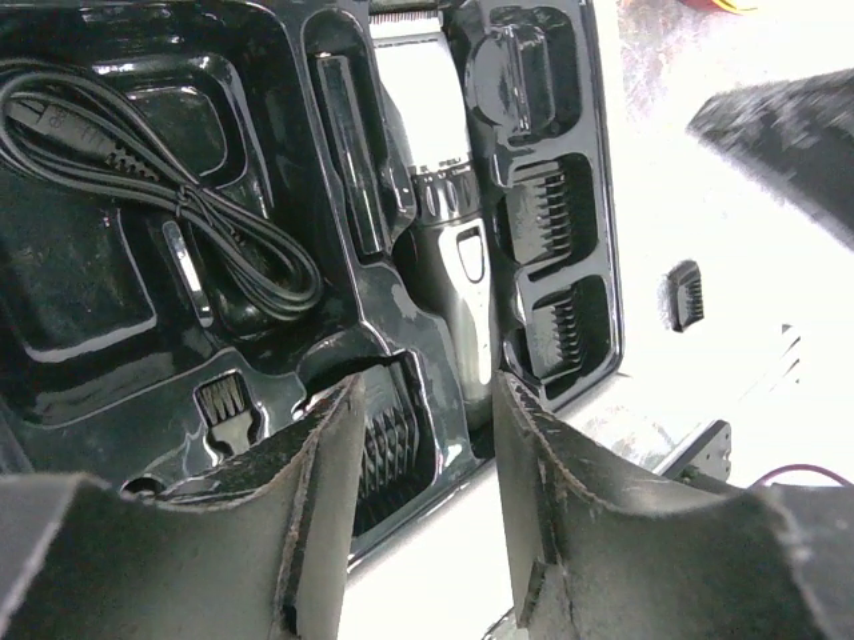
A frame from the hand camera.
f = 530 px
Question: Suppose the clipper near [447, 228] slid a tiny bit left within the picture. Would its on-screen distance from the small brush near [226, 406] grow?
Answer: no

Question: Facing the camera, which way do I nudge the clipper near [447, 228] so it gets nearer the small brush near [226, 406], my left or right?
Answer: right

